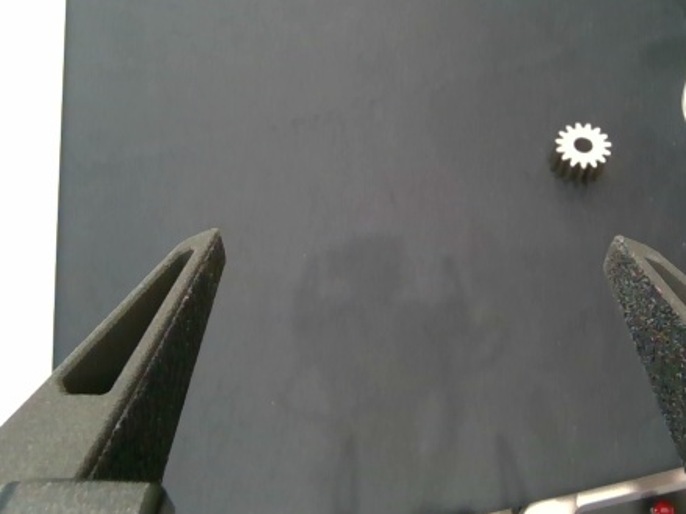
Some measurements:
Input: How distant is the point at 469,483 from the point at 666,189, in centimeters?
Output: 27.9
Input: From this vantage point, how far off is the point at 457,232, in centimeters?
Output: 40.8
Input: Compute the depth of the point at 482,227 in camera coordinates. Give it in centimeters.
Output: 40.6
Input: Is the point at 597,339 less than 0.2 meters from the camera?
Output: No.
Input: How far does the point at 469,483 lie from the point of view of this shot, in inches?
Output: 13.2
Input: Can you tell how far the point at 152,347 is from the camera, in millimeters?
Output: 87
